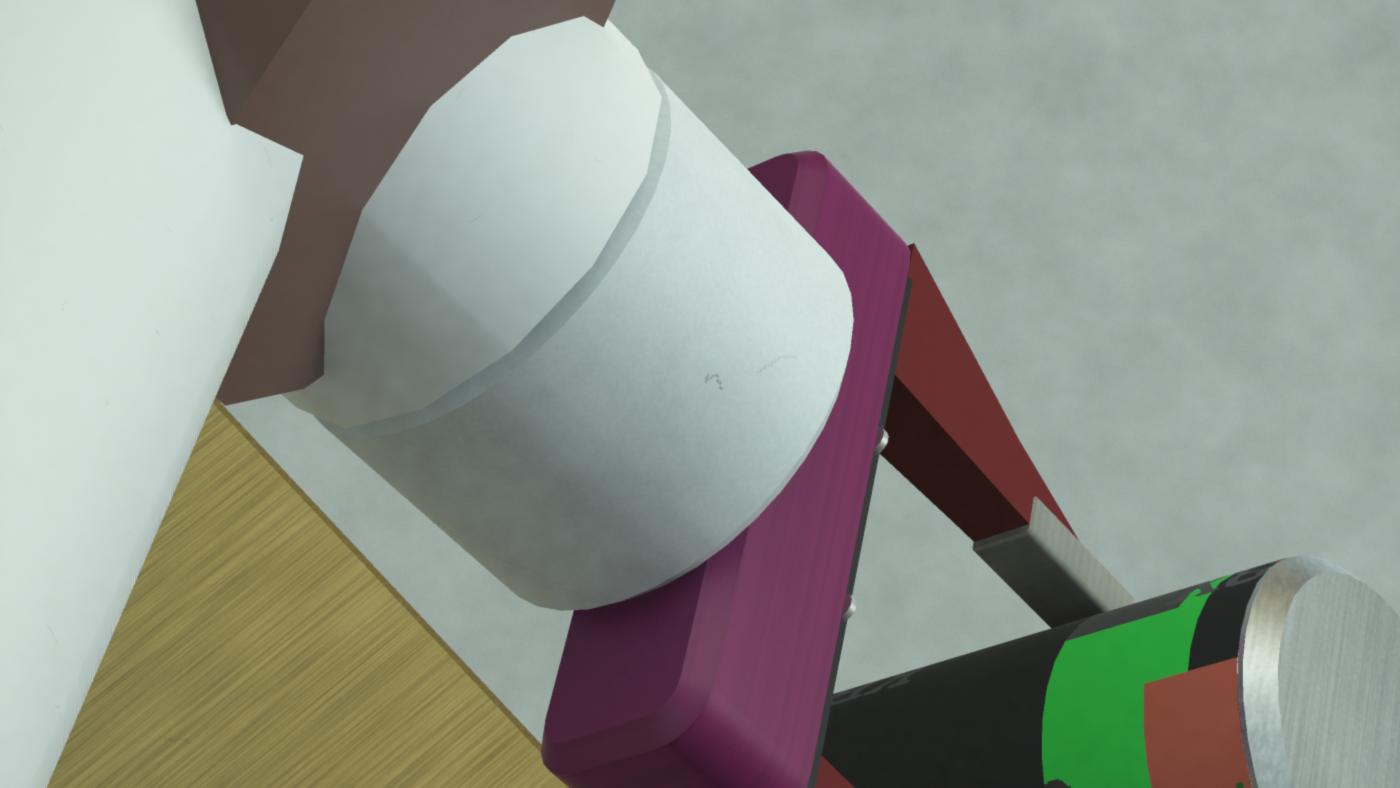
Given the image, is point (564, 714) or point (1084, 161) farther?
point (1084, 161)

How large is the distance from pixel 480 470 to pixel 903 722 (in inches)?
5.04

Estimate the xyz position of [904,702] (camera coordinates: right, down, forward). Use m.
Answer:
(0.036, 0.054, 0.567)

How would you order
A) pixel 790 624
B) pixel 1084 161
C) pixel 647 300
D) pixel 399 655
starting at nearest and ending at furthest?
pixel 647 300 < pixel 790 624 < pixel 399 655 < pixel 1084 161

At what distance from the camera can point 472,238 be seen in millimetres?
439

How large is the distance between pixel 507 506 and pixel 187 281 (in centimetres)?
10.5

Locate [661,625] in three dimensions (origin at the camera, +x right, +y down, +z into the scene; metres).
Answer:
(-0.006, 0.034, 0.475)

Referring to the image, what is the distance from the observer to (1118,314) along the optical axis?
5.565 feet

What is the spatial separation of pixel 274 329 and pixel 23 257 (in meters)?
0.08

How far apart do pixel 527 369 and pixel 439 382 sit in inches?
0.49

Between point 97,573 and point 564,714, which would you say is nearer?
point 97,573

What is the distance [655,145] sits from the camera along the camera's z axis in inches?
18.16

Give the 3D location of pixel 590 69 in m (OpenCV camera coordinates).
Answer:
(-0.015, -0.045, 0.452)

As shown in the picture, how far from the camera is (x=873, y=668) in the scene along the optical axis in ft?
5.28

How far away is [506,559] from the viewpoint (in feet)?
1.58

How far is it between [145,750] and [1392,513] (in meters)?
0.98

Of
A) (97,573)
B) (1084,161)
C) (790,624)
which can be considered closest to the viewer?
(97,573)

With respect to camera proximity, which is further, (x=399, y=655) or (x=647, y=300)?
(x=399, y=655)

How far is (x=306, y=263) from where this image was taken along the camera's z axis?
42.6 centimetres

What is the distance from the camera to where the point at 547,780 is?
0.79 metres

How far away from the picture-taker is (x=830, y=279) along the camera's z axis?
0.49 metres

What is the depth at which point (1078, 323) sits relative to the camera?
5.557 feet

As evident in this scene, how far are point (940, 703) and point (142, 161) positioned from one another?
0.23 meters
